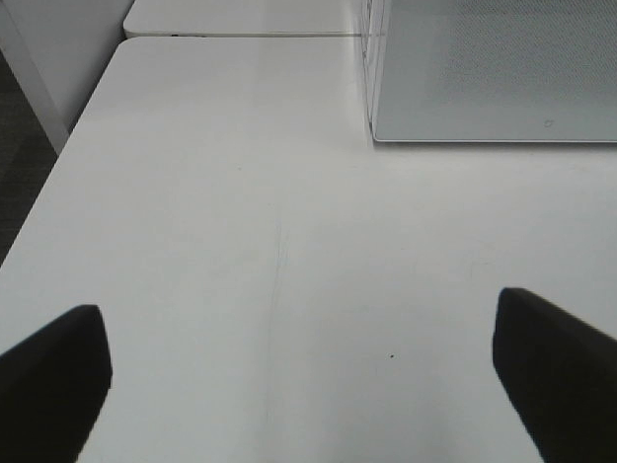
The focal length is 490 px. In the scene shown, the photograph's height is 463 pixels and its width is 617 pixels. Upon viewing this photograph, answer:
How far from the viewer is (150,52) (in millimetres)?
668

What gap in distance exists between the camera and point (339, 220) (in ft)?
1.530

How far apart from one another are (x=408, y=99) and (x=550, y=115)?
14.6 cm

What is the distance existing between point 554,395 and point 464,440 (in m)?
0.268

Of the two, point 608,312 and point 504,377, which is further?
point 608,312

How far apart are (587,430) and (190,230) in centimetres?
40.8

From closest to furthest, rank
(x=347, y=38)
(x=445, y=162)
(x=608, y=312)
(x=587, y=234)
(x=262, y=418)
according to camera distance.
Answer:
1. (x=262, y=418)
2. (x=608, y=312)
3. (x=587, y=234)
4. (x=445, y=162)
5. (x=347, y=38)

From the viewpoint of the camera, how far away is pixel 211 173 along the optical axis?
20.15 inches

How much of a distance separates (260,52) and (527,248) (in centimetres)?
42.9

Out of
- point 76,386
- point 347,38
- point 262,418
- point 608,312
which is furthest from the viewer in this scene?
point 347,38

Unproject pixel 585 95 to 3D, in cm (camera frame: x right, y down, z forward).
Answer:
(26.5, -13.0, 46.7)

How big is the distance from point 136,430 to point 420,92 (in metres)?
0.372

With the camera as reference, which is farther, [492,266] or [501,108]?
[501,108]

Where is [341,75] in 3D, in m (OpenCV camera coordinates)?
(0.042, -0.201, 0.620)

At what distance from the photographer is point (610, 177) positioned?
1.617 ft

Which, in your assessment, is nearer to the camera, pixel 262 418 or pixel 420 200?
pixel 262 418

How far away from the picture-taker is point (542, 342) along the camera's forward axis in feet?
0.335

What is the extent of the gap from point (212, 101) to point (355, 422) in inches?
16.20

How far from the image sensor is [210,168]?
51.7cm

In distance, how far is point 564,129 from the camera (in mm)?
502

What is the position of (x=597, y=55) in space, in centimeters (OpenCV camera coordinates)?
(25.7, -15.7, 43.4)

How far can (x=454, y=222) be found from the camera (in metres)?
0.460

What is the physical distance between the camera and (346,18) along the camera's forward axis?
71.5cm
